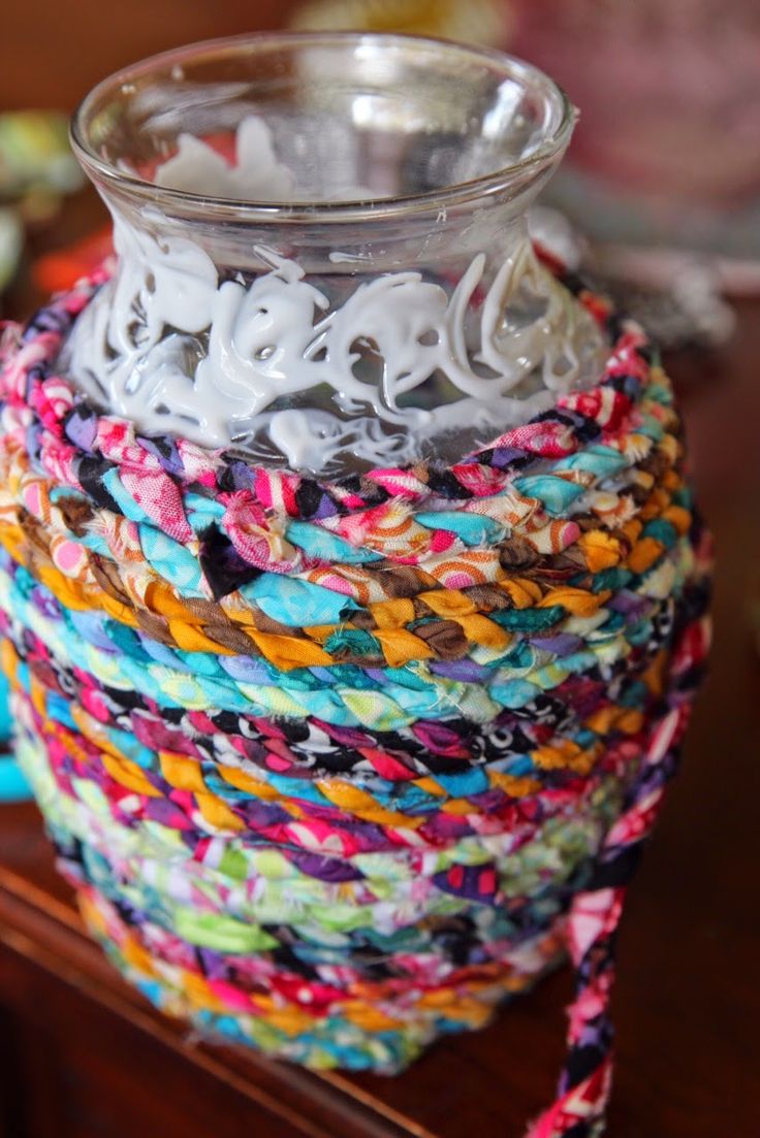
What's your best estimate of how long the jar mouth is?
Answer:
10.6 cm.
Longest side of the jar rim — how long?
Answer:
9.5 cm.
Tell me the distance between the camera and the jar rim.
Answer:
32.5 cm.
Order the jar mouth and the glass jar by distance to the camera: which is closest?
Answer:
The glass jar.
